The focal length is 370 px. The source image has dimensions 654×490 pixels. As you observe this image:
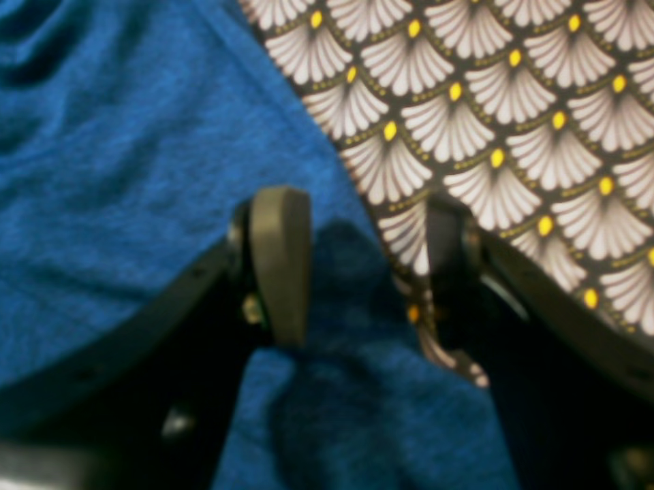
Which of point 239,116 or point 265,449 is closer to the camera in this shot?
point 265,449

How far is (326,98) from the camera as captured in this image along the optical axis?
0.437ft

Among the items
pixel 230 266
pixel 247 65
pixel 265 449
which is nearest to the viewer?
pixel 230 266

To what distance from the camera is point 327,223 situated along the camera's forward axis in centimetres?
12.1

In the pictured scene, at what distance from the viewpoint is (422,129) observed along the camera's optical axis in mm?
126

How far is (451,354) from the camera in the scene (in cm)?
11.3

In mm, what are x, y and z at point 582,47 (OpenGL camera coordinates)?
(92, 71, -125)

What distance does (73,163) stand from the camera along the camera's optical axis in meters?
0.140

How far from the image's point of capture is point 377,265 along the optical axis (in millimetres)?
117

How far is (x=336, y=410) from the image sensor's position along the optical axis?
112 mm

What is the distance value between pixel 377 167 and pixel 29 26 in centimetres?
13.9

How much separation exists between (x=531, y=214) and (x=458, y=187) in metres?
0.026

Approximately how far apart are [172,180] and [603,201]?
147mm

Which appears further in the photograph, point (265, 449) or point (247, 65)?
point (247, 65)

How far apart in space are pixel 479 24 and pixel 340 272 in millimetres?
104

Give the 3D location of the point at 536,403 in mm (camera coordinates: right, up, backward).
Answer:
(40, -30, -66)

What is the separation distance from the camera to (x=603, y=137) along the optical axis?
0.391 feet

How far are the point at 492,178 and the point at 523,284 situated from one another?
0.199 feet

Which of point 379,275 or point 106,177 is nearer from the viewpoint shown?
point 379,275

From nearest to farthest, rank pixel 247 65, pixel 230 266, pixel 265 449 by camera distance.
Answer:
pixel 230 266 < pixel 265 449 < pixel 247 65

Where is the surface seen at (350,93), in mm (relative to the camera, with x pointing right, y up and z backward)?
(9, 54, -132)

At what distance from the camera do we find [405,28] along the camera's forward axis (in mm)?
133

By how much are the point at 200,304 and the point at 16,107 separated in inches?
5.07
